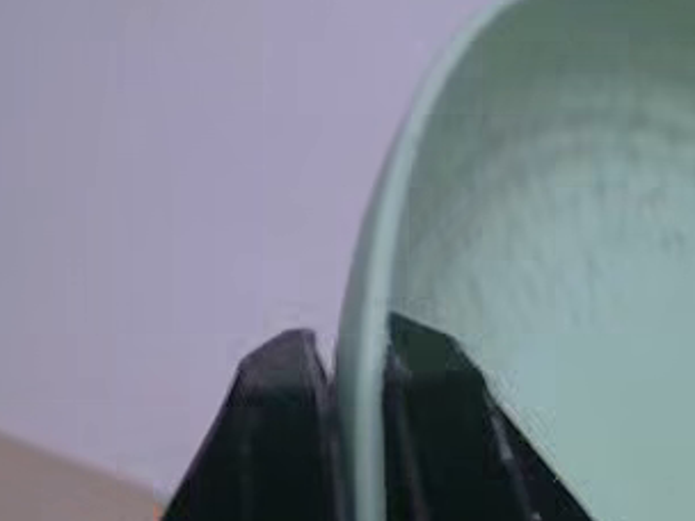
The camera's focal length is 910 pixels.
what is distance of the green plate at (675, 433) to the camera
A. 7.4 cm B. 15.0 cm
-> B. 15.0 cm
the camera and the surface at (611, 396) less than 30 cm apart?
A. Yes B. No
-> A. Yes
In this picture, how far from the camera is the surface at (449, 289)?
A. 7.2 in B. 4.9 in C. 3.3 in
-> B. 4.9 in
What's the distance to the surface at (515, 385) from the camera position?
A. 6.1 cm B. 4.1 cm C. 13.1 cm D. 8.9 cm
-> C. 13.1 cm
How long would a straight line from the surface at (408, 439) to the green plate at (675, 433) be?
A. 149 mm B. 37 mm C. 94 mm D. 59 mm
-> C. 94 mm
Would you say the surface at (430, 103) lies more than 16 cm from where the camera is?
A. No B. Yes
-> A. No
